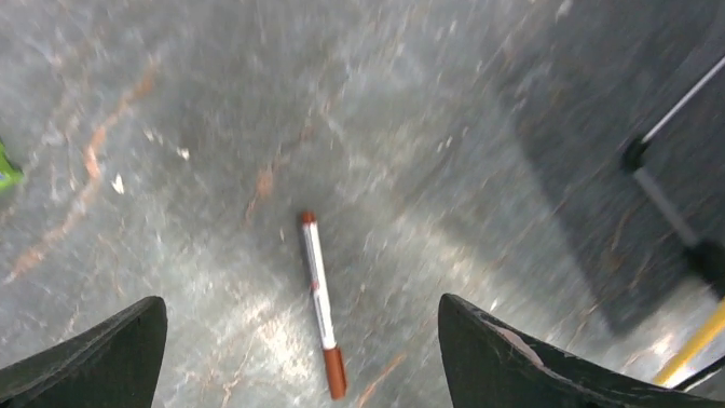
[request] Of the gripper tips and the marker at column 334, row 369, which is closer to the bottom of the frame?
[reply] the marker at column 334, row 369
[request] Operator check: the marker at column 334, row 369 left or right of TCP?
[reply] right
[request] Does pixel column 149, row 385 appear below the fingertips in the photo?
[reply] yes
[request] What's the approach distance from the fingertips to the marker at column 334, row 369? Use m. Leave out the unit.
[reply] 0.070
